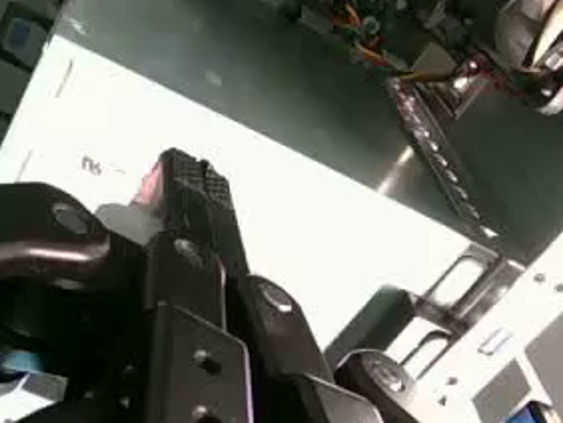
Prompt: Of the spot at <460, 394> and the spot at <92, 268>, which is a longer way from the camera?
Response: Ranking the spot at <460, 394> and the spot at <92, 268> by depth, the farther comes out as the spot at <460, 394>.

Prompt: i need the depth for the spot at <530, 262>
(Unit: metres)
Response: Looking through the camera, the spot at <530, 262> is about 0.224 metres away.

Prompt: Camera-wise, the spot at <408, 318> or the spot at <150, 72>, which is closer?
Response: From the camera's viewpoint, the closer of the spot at <408, 318> and the spot at <150, 72> is the spot at <150, 72>.

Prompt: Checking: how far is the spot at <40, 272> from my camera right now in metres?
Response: From the lens, the spot at <40, 272> is about 0.105 metres away.

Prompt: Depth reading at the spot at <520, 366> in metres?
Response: The distance between the camera and the spot at <520, 366> comes out to 0.440 metres.

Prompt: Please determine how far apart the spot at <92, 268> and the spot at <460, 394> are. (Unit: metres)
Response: The vector from the spot at <92, 268> to the spot at <460, 394> has a length of 0.161 metres.

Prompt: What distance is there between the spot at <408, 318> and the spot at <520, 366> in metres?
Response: The direct distance between the spot at <408, 318> and the spot at <520, 366> works out to 0.229 metres.

